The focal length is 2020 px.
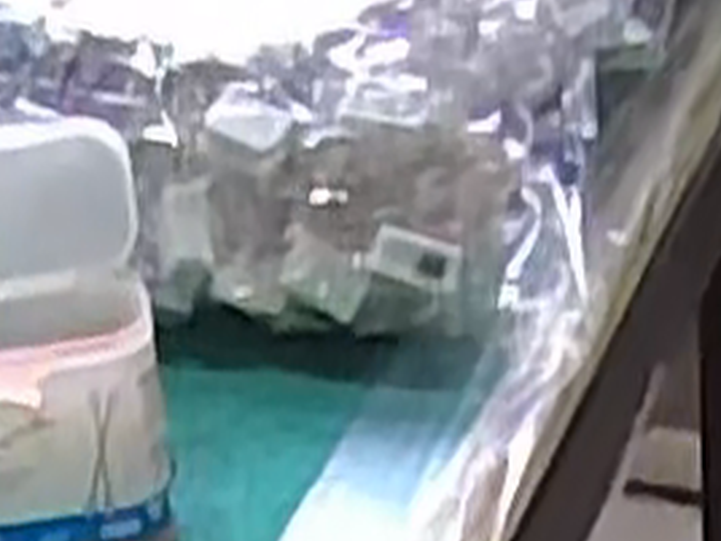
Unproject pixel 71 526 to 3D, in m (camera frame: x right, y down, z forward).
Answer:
(-0.076, 0.067, 0.527)

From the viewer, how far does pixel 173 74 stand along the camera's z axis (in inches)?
24.65

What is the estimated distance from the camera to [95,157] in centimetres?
55.5

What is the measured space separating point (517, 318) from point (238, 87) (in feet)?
0.363

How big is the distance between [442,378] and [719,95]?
0.818 feet

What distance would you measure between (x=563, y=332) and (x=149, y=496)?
0.156 meters

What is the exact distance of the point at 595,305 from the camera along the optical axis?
2.138 ft

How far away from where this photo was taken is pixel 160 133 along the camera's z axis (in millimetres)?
633

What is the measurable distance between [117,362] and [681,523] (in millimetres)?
1083

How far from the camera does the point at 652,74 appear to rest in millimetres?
759

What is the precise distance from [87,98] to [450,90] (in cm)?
11.5

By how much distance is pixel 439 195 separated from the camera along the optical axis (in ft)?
2.029

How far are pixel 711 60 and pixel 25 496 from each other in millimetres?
407

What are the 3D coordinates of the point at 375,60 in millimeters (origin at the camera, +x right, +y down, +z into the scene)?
(4, -64, 628)

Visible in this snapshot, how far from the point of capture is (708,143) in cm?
77.7

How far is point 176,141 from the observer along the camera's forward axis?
2.059 feet

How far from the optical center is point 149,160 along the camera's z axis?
63.3 cm

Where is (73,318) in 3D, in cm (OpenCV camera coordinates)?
(-7.8, 1.3, 54.6)

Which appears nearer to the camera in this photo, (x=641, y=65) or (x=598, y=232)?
(x=598, y=232)
